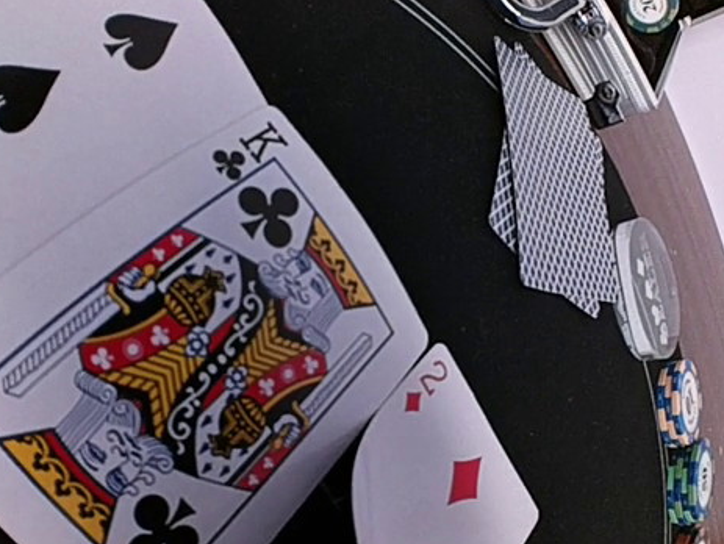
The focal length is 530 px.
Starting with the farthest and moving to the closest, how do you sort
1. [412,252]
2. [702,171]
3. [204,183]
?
1. [702,171]
2. [412,252]
3. [204,183]

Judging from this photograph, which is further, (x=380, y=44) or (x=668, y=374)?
(x=668, y=374)

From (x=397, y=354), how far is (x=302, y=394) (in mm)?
25

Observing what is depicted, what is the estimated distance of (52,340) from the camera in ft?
0.225

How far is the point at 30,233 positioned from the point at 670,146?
35.9 cm

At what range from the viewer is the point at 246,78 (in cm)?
10.2

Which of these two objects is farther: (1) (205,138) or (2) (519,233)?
(2) (519,233)

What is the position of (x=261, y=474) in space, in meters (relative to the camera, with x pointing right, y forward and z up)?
(-0.017, 0.085, -0.034)

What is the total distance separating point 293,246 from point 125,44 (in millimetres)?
50

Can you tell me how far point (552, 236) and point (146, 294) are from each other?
0.415 ft

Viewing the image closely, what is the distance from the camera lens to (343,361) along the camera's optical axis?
101mm

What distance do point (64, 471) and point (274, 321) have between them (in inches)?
1.74

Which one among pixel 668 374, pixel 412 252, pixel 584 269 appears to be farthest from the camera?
pixel 668 374

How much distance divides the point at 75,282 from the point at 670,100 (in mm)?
428

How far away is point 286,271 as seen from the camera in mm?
97

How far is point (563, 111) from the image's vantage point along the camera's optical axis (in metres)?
0.187

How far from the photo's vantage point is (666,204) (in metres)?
0.270

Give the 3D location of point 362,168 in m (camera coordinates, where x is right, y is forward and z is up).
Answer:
(0.000, 0.116, 0.023)

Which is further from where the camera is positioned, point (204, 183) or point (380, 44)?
point (380, 44)

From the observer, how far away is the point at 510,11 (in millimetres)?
170

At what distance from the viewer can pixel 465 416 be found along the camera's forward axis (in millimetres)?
119

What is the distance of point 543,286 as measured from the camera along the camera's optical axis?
152 mm

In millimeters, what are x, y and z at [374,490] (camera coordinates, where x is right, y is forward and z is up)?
(2, 98, -43)
